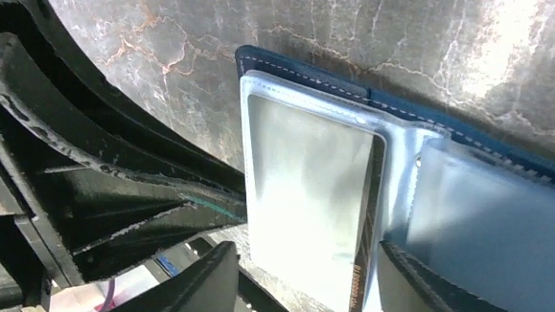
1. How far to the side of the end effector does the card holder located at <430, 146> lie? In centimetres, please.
That's 3.2 cm right.
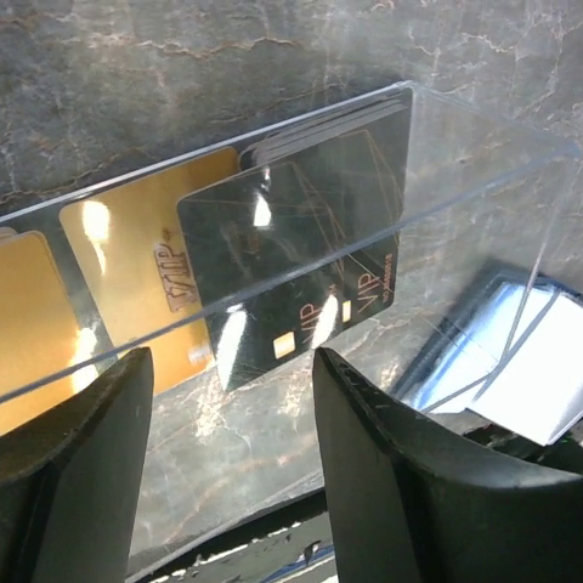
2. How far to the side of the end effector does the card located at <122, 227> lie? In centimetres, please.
That's 3.2 cm left.
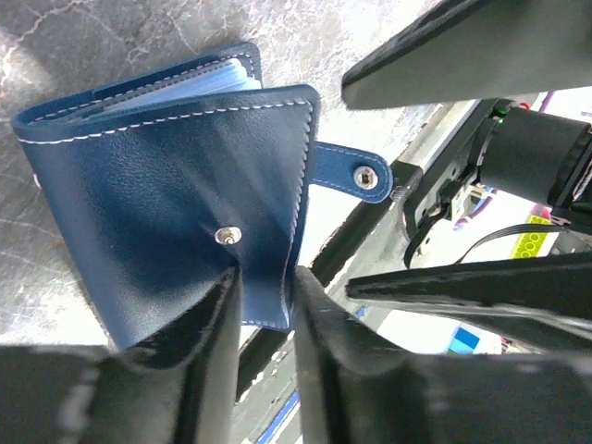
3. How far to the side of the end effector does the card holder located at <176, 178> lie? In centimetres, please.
That's 2.3 cm left.
